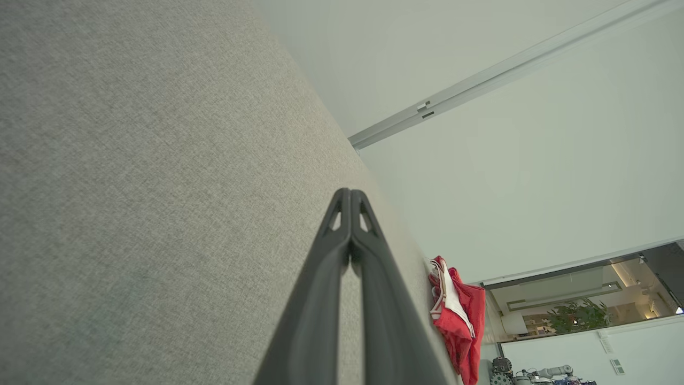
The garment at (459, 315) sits 18 inches from the camera.
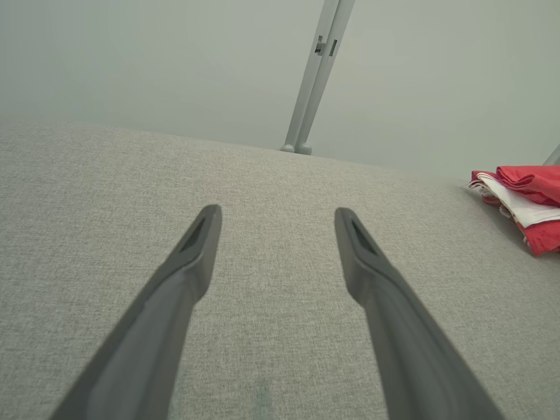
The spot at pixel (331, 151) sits 31 inches from the camera.
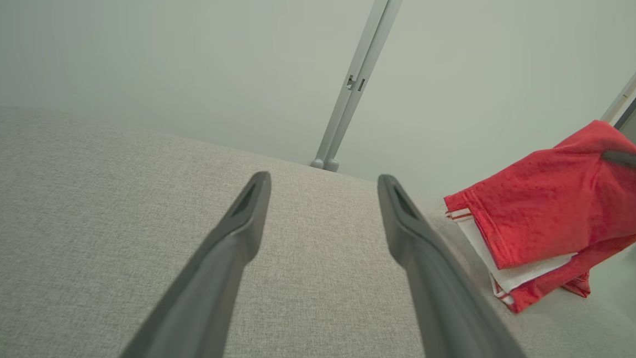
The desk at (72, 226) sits 9 inches from the camera.
